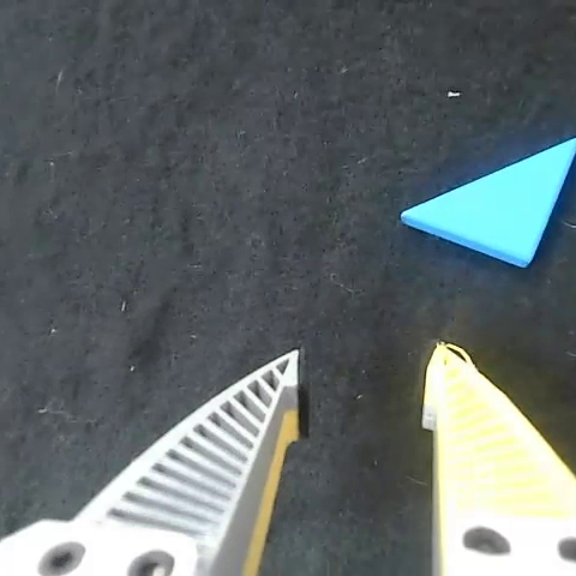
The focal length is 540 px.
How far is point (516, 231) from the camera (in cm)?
13.3
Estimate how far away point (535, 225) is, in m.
0.132
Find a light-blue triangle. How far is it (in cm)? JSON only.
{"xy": [497, 208], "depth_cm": 13.6}
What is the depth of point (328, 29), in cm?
16.3
